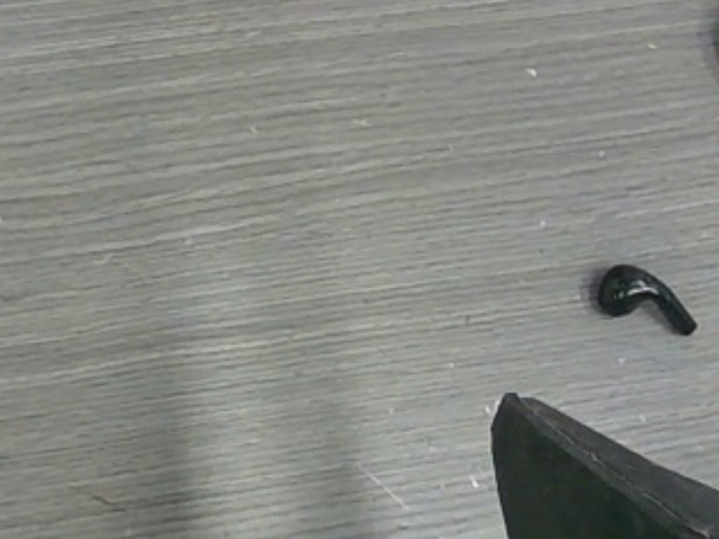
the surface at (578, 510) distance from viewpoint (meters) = 0.117
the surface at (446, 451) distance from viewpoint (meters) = 0.268
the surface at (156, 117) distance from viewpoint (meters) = 0.281
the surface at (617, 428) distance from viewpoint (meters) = 0.280
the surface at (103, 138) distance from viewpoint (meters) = 0.275
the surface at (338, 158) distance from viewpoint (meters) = 0.288
